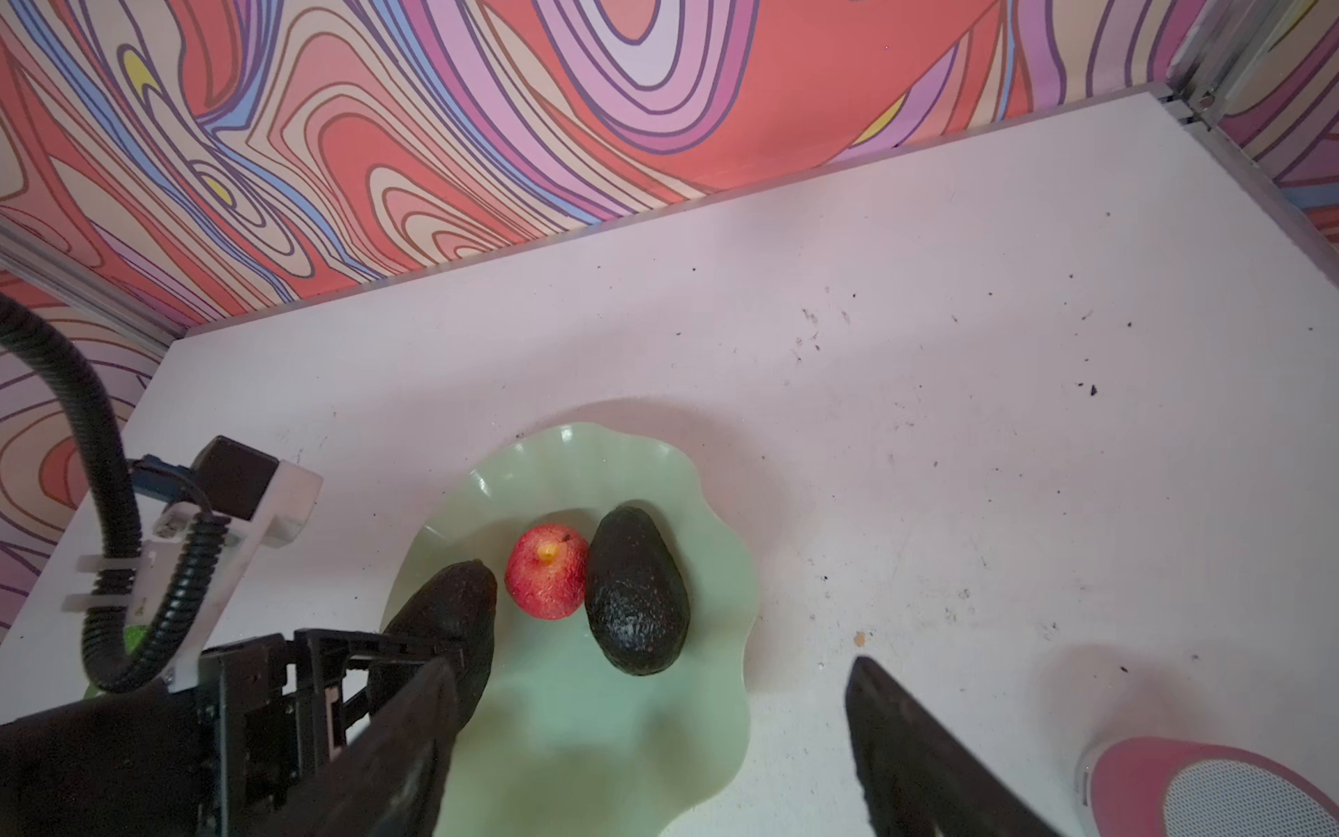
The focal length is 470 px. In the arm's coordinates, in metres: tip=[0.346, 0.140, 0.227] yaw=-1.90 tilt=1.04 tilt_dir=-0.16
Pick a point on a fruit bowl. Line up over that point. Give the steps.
Fruit bowl: at (593, 751)
Spot straight below the gripper: (733, 705)
Gap right in the image ≈ -0.090 m
Gap up in the image ≈ -0.018 m
Image right, in the arm's axes = (cos(yaw), sin(yaw)) = (cos(-1.90), sin(-1.90)) = (-0.323, -0.946)
Image up, in the arm's axes = (-sin(yaw), cos(yaw)) = (0.946, -0.323)
Move = gap right * image right + gap up * image up = -0.090 * (-0.323, -0.946) + (-0.018) * (0.946, -0.323) = (0.012, 0.091) m
New position = tip + move = (0.346, 0.140) + (0.012, 0.091) = (0.358, 0.231) m
Length of the move = sqrt(0.012^2 + 0.091^2) = 0.092 m
Lined up already (within 0.02 m)? 0.092 >= 0.02, so no
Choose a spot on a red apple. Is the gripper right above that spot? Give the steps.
Red apple: at (546, 565)
Spot straight below the gripper: (733, 705)
Gap right in the image ≈ -0.107 m
Gap up in the image ≈ 0.073 m
Image right, in the arm's axes = (cos(yaw), sin(yaw)) = (cos(-1.90), sin(-1.90)) = (-0.323, -0.946)
Image up, in the arm's axes = (-sin(yaw), cos(yaw)) = (0.946, -0.323)
Move = gap right * image right + gap up * image up = -0.107 * (-0.323, -0.946) + 0.073 * (0.946, -0.323) = (0.104, 0.078) m
New position = tip + move = (0.346, 0.140) + (0.104, 0.078) = (0.450, 0.218) m
Length of the move = sqrt(0.104^2 + 0.078^2) = 0.130 m
Lined up (within 0.02 m)? 0.130 >= 0.02, so no
